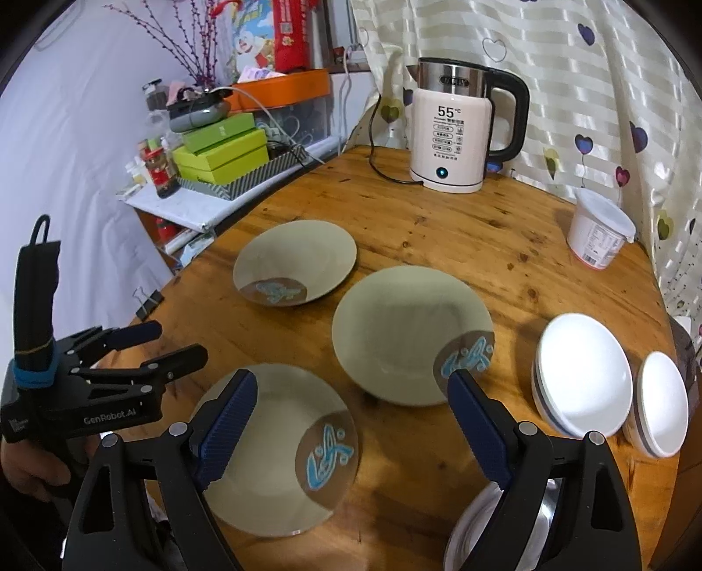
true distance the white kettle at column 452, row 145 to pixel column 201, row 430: 46.0 centimetres
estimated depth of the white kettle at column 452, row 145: 36.1 centimetres
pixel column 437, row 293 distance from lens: 26.4 centimetres
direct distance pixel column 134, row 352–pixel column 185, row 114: 48.9 centimetres
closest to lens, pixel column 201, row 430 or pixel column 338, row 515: pixel column 201, row 430
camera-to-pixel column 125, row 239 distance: 79.8 centimetres
